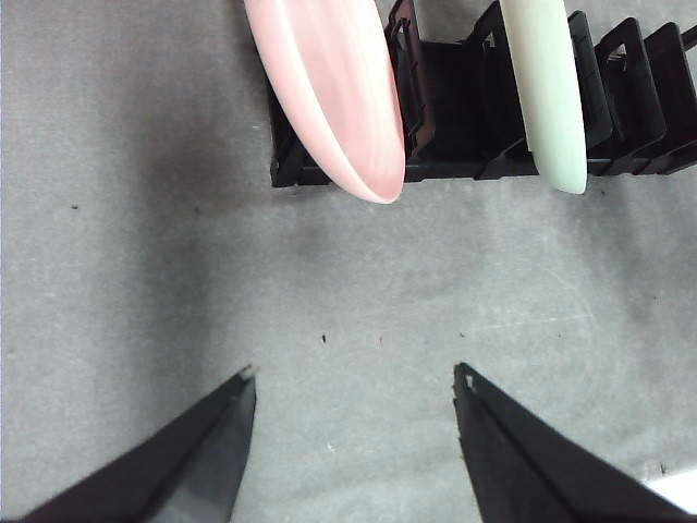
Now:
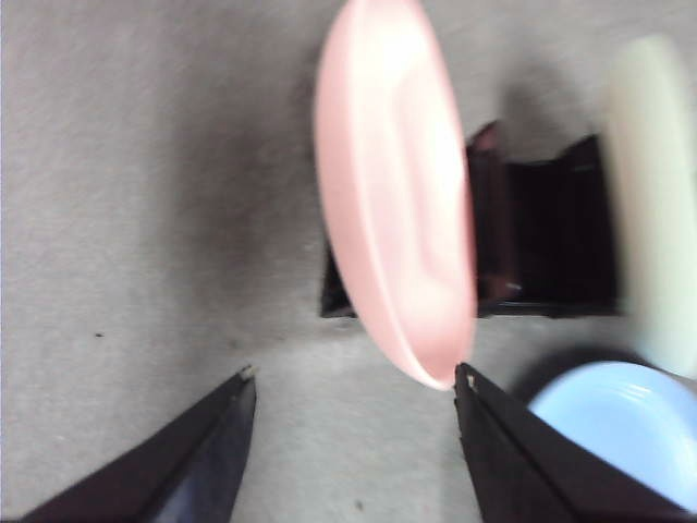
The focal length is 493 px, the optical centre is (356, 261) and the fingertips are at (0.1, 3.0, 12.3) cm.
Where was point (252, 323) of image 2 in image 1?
[211, 193]
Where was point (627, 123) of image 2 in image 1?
out of view
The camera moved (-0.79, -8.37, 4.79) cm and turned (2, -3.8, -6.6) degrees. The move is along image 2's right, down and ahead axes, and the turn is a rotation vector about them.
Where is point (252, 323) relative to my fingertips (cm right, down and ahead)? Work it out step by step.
Match in image 1: (211, 193)
Lens distortion: small
Corrected for the turn = (211, 193) rotated by (-2, 3.8, 6.6) degrees = (254, 197)
Disparity in y = 197 - 323 = -126 px
Pixels from centre = 197 - 261 = -64 px
Depth = (focal length * move down - pixels from centre * move ahead) / disparity = (493 * (-8.37) - (-64) * 4.79) / (-126) = (-4126.41 - (-306.56)) / (-126) = -3819.85 / (-126) = 30.3 cm
Right of the camera = (x - centre x) * depth / focal length = (252 - 356) * 30.3 / 493 = -6.4 cm
Down from the camera = (y - centre y) * depth / focal length = (323 - 261) * 30.3 / 493 = 3.8 cm
Offset = (right, down, depth) - fingertips = (-6.4, 3.8, 30.3) - (0.1, 3.0, 12.3) = (-6.5, 0.8, 18.0) cm
Is that point where the fingertips would close? no
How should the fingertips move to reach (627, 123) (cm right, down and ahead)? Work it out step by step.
Match in image 1: out of view, so can't triangulate
Depth by eye: about 25.3 cm
Right of the camera = (x - centre x) * depth / focal length = (627 - 356) * 25.3 / 493 = 13.9 cm
Down from the camera = (y - centre y) * depth / focal length = (123 - 261) * 25.3 / 493 = -7.1 cm
Offset = (right, down, depth) - fingertips = (13.9, -7.1, 25.3) - (0.1, 3.0, 12.3) = (13.8, -10.1, 13.0) cm
Is that point where the fingertips would close? no
